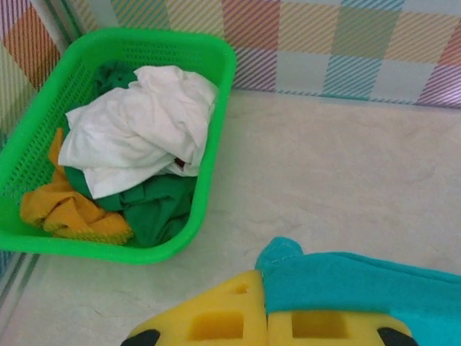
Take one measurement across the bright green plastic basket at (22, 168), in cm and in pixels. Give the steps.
Actual size ≈ 25.8 cm
Edges: (13, 133), (215, 153)
Apparent size = √((215 - 13)² + (153 - 133)²) = 203 px
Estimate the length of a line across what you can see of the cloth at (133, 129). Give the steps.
Actual size ≈ 19.2 cm
Edges: (63, 146), (212, 111)
Apparent size = √((212 - 63)² + (146 - 111)²) = 153 px
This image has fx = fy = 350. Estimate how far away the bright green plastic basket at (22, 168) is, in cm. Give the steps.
Depth = focal length × actual size / apparent size = 350 × 25.8 / 203 = 44.5 cm
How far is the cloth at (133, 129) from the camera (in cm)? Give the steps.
Depth = focal length × actual size / apparent size = 350 × 19.2 / 153 = 43.9 cm
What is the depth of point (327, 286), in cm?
7.6
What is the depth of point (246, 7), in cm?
52.2
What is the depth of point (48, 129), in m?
0.47
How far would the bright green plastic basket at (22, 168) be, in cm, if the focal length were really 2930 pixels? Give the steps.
Depth = focal length × actual size / apparent size = 2930 × 25.8 / 203 = 372.4 cm
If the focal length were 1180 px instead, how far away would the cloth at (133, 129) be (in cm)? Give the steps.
Depth = focal length × actual size / apparent size = 1180 × 19.2 / 153 = 148.1 cm
